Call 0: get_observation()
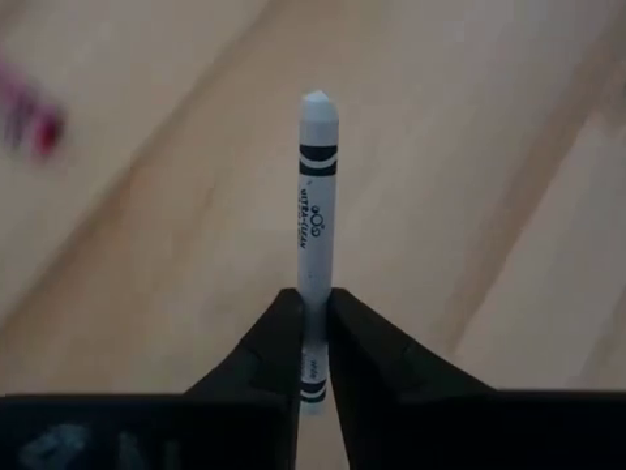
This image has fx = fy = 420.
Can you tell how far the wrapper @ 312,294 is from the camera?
0.10 meters.
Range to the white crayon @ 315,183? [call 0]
0.09 meters.
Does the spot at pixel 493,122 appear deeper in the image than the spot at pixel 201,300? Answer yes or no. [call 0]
Yes.
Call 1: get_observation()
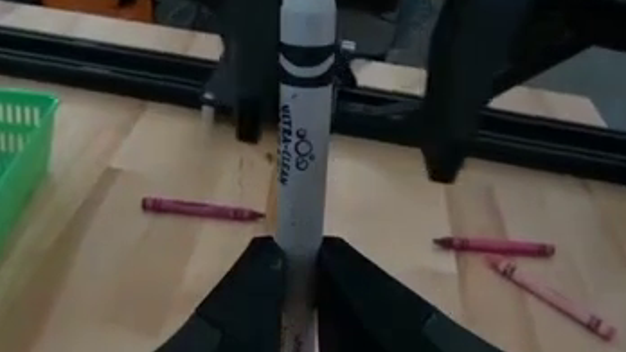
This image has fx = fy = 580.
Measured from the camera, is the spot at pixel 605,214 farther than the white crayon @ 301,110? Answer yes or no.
Yes.
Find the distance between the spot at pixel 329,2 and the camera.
0.09 meters.
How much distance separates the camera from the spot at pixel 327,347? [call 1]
0.09 meters.
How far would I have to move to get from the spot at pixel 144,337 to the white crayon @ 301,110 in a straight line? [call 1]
0.28 meters.
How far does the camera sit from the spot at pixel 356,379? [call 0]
0.08 meters.
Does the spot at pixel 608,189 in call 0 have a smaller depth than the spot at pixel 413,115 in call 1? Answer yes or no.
Yes.
